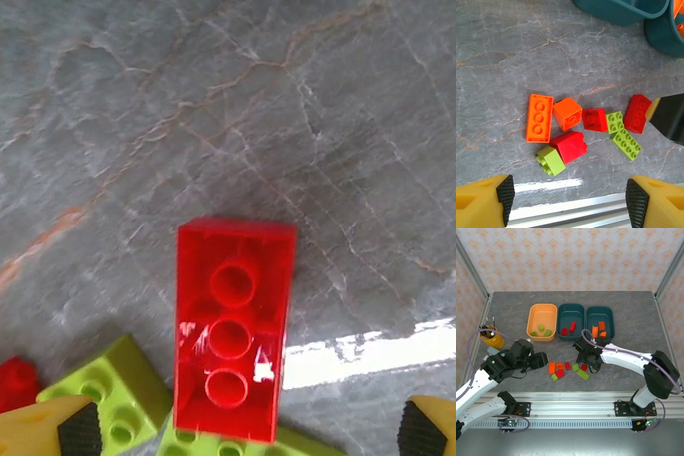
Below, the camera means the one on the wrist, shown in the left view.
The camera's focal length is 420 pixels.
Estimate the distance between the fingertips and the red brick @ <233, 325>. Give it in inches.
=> 1.3
